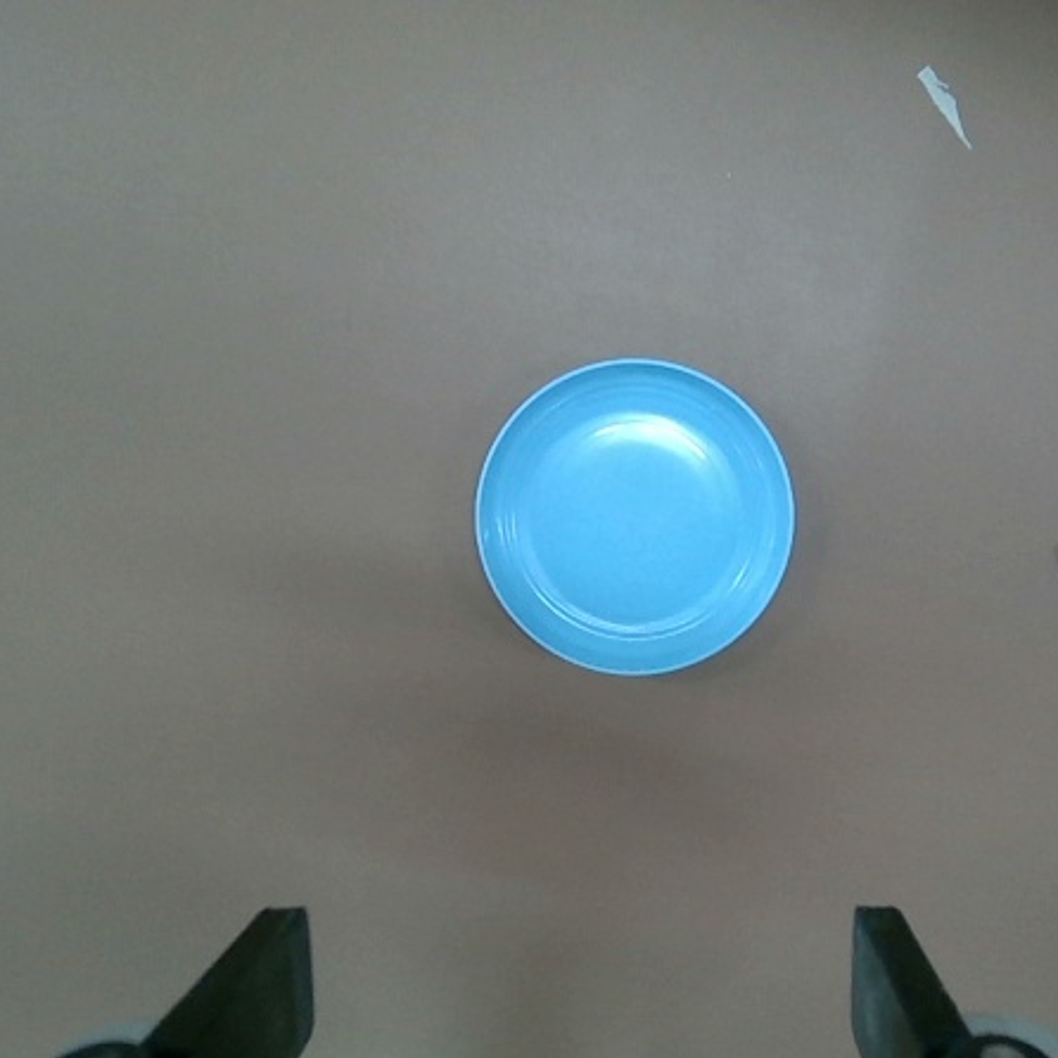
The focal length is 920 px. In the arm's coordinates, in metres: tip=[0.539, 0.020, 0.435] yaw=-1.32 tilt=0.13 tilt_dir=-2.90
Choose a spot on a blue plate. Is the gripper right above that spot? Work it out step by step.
Blue plate: pixel (632, 492)
Where the gripper would land: (627, 531)
Offset right in the picture ≈ 0.003 m
Offset up in the picture ≈ 0.025 m
Picture right, in the arm's axes = (cos(yaw), sin(yaw)) = (cos(-1.32), sin(-1.32)) = (0.248, -0.969)
Picture up, in the arm's axes = (-sin(yaw), cos(yaw)) = (0.969, 0.248)
Move = offset right · picture right + offset up · picture up = 0.003 · (0.248, -0.969) + 0.025 · (0.969, 0.248) = (0.025, 0.003) m
New position = tip + move = (0.539, 0.020) + (0.025, 0.003) = (0.564, 0.023) m
Distance to move = √(0.025² + 0.003²) = 0.025 m
Lined up (within 0.02 m)? 0.025 ≥ 0.02, so no
